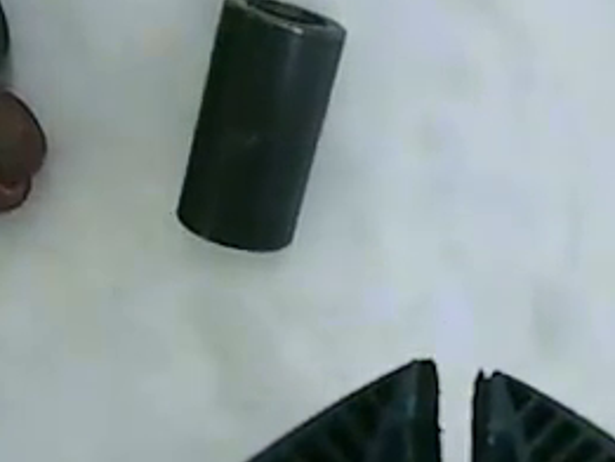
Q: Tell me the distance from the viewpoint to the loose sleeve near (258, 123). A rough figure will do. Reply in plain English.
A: The depth is 151 millimetres.
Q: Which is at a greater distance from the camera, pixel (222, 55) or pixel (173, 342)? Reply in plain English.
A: pixel (173, 342)
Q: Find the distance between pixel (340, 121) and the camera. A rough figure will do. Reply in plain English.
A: Maybe 165 millimetres.
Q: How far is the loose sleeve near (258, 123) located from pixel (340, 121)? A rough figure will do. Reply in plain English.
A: They're about 19 millimetres apart.
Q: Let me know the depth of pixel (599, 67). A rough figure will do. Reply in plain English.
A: Estimated at 154 millimetres.
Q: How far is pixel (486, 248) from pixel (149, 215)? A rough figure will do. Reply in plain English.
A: Somewhere around 54 millimetres.
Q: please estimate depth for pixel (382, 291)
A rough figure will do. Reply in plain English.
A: 173 millimetres from the camera.
